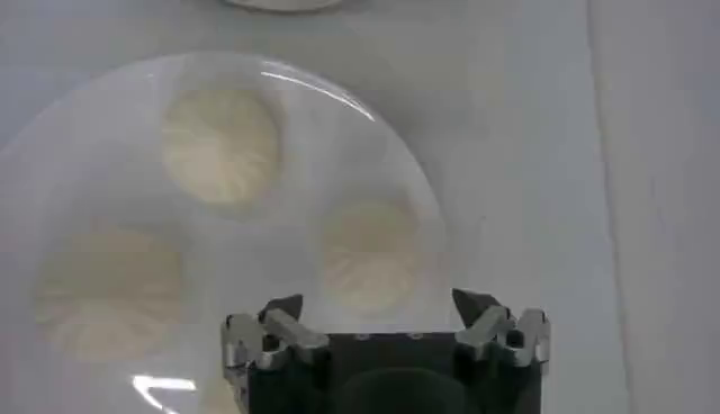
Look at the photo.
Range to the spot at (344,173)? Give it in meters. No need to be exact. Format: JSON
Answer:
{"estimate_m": 0.28}
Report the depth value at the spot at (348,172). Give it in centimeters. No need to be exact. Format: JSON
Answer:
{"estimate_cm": 28}
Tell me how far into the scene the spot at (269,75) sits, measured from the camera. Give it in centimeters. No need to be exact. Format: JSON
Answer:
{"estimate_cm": 26}
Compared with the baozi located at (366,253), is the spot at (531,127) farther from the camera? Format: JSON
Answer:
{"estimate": true}
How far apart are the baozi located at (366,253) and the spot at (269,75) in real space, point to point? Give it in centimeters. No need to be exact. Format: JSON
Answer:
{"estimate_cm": 15}
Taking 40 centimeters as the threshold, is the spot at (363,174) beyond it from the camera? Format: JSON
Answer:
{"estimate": false}
